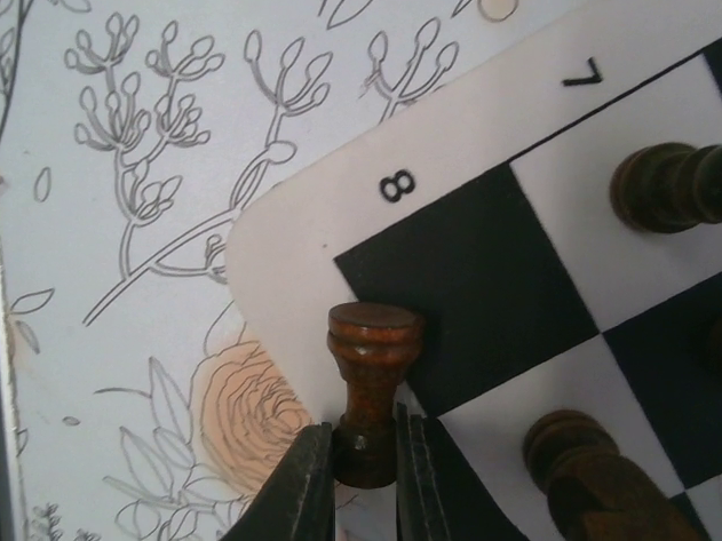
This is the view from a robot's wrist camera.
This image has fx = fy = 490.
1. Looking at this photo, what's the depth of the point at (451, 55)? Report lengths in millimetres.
89 millimetres
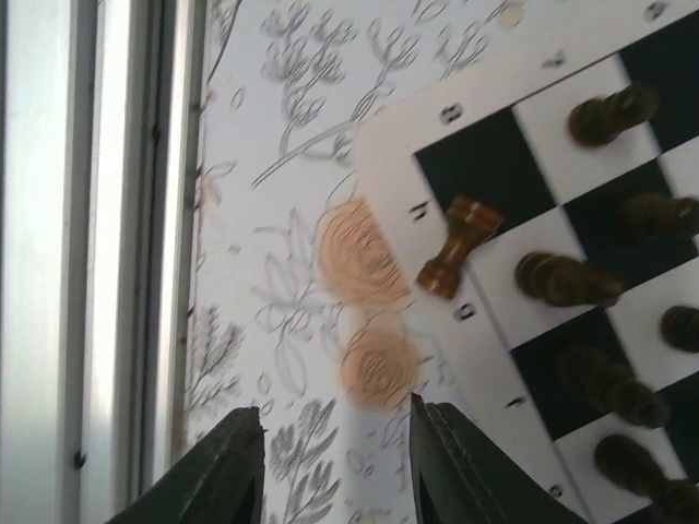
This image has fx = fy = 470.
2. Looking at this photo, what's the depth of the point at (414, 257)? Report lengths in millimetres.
159 millimetres
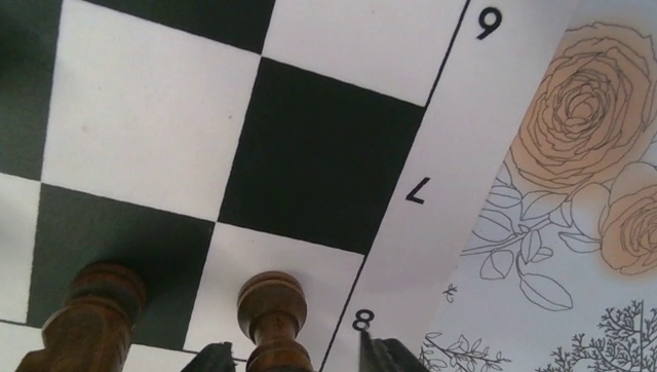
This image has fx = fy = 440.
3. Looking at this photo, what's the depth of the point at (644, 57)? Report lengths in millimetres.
105 millimetres
